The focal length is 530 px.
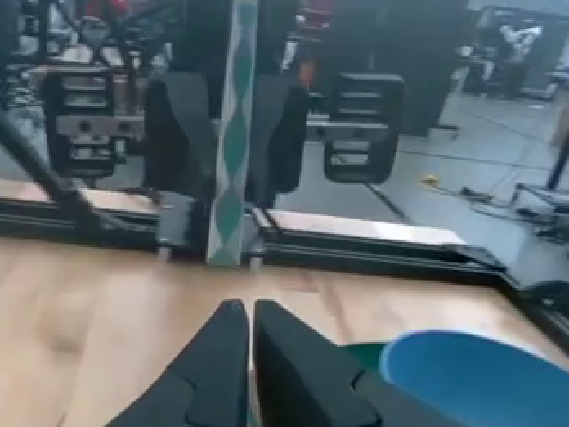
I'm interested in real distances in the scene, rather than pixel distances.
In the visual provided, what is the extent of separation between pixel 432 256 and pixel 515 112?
4.565 meters

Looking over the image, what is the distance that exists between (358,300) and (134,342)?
0.871ft

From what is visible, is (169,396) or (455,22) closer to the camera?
(169,396)

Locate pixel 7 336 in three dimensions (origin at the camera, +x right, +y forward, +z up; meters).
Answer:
(-0.227, 0.401, -0.100)

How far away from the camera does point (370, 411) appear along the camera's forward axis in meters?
0.067

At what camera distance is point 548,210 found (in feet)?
13.665

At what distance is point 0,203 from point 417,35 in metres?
4.565

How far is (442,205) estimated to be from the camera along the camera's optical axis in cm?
423.1

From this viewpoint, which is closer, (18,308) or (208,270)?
(18,308)

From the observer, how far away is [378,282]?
2.164ft

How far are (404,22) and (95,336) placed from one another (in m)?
4.695

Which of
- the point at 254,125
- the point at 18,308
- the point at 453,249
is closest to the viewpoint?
the point at 254,125

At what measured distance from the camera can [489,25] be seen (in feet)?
15.801

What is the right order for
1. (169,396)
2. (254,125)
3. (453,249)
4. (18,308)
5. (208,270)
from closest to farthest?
(169,396)
(254,125)
(18,308)
(208,270)
(453,249)

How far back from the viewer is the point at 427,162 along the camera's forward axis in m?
4.722

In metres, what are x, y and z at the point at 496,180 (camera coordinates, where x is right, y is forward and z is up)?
(1.683, 4.590, 0.256)

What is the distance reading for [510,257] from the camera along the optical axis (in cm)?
350.5

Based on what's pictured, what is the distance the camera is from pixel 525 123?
4.816 metres

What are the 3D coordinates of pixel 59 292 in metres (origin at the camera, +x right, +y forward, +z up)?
(-0.216, 0.481, -0.075)

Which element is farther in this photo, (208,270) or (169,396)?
(208,270)

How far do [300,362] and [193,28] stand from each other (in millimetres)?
220

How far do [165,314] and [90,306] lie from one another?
2.79 inches

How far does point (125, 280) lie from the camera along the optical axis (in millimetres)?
529
